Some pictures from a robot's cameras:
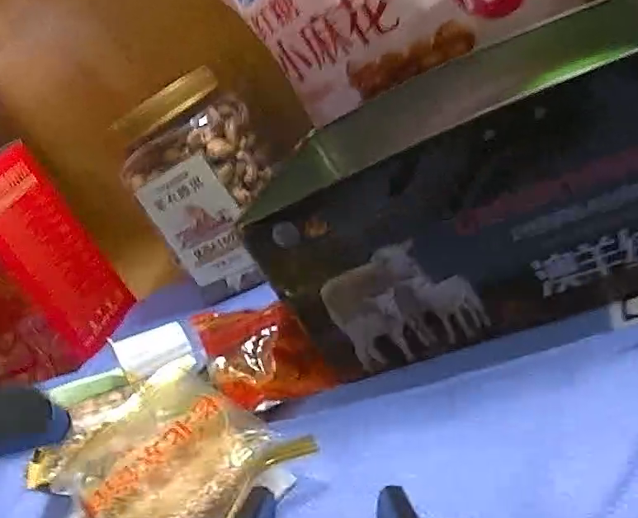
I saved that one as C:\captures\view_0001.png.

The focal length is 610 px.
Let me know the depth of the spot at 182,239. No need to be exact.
17 inches

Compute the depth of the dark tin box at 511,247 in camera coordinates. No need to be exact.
8 inches

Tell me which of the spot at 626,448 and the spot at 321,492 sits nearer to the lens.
The spot at 626,448

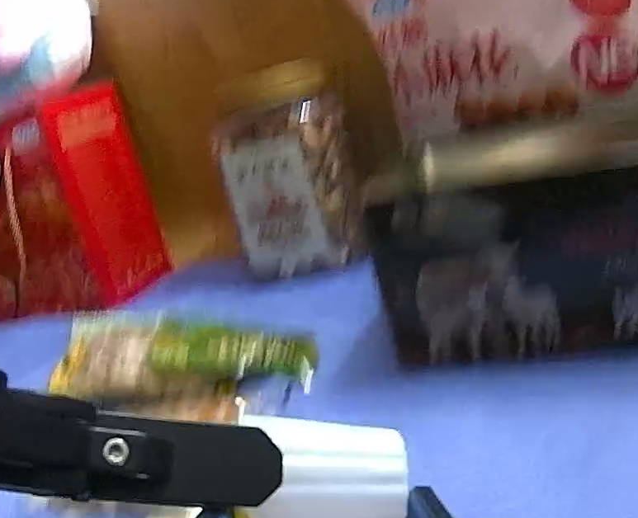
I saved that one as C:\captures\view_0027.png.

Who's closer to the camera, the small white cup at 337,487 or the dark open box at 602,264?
The small white cup

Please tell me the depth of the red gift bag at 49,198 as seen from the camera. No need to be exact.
19 inches

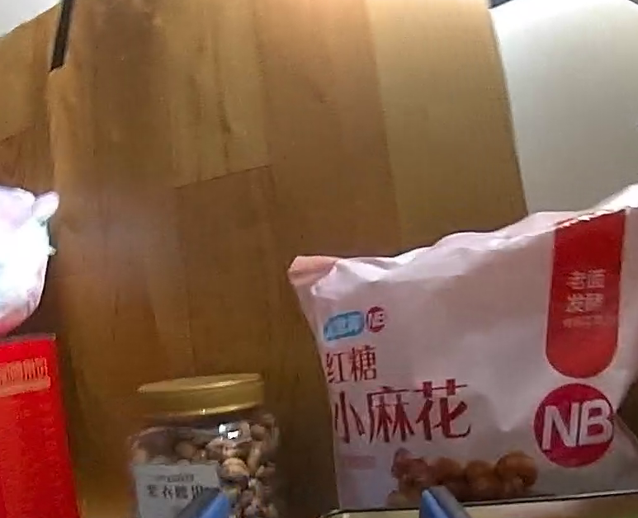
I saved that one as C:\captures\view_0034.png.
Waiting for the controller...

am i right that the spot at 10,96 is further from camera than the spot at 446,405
Yep

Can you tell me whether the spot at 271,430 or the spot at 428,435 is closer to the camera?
The spot at 428,435

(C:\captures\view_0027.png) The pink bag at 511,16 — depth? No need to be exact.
14 inches

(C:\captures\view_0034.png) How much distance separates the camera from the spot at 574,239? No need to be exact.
12 inches

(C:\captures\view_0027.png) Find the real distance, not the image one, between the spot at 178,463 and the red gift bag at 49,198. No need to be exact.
17 inches

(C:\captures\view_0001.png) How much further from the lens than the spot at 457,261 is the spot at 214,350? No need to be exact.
3 inches

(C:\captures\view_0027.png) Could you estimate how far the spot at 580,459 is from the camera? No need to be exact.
7 inches

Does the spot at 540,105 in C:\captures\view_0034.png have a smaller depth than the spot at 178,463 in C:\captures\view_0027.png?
Nope

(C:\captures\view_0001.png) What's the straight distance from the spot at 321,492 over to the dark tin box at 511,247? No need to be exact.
4 inches

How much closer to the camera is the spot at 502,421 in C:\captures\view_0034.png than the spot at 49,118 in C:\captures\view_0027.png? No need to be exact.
7 inches

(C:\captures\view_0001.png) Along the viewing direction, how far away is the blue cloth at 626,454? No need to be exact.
6 inches

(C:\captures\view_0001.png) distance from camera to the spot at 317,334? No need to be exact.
10 inches

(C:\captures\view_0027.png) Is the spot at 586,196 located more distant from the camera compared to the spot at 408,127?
Nope

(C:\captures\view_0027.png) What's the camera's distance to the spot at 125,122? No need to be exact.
23 inches

